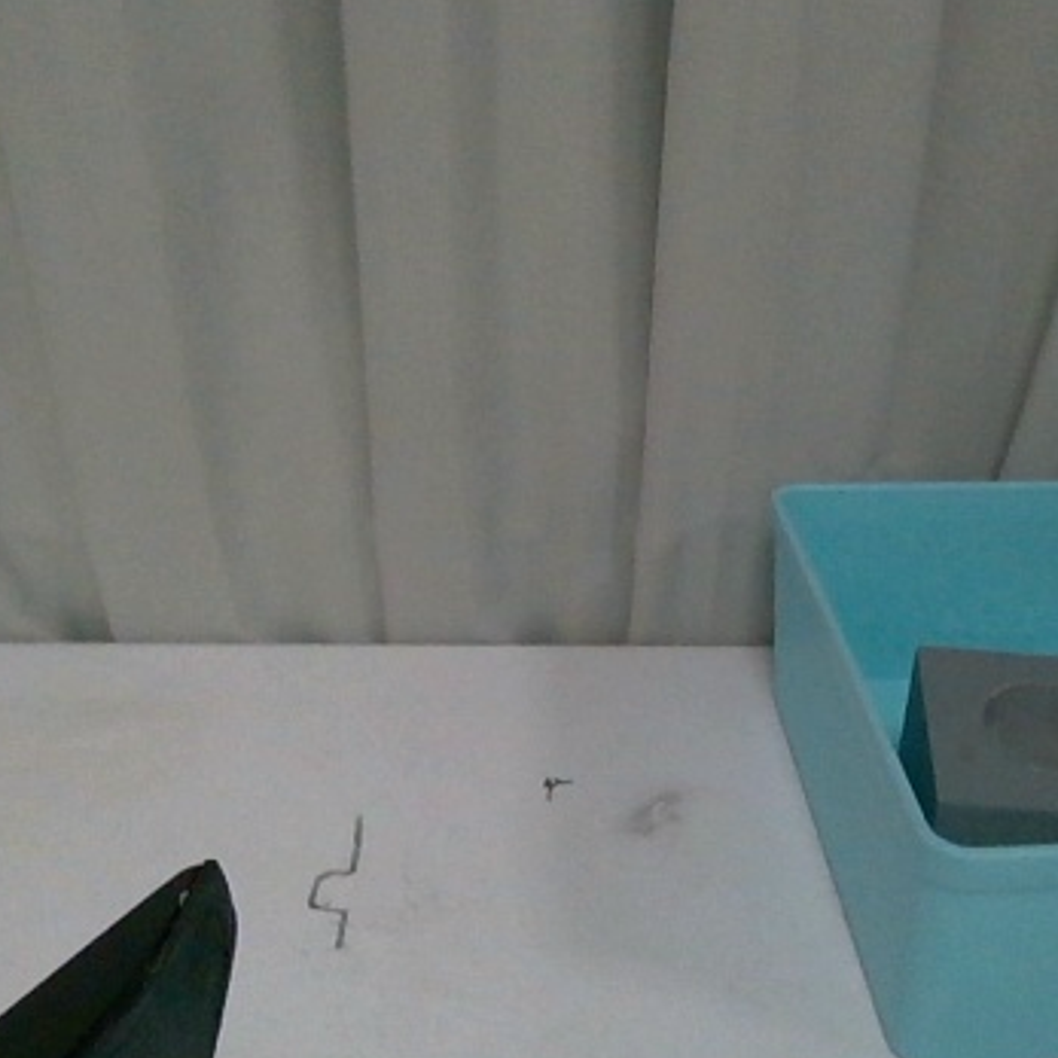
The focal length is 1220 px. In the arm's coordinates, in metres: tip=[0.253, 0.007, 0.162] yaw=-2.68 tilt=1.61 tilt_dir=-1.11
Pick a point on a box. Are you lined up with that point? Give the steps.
Box: at (961, 943)
Where the gripper would land if it went straight down: below the picture
Gap right in the picture: about 0.106 m
Gap up in the picture: about 0.192 m
Picture right, in the arm's axes = (cos(yaw), sin(yaw)) = (cos(-2.68), sin(-2.68)) = (-0.895, -0.445)
Picture up, in the arm's axes = (-sin(yaw), cos(yaw)) = (0.445, -0.895)
Move = gap right * picture right + gap up * picture up = 0.106 * (-0.895, -0.445) + 0.192 * (0.445, -0.895) = (-0.009, -0.219) m
Goal = tip + move = (0.253, 0.007) + (-0.009, -0.219) = (0.244, -0.212) m
Distance to move = sqrt((-0.009)^2 + (-0.219)^2) = 0.219 m
Lined up (within 0.02 m)? 0.219 >= 0.02, so no
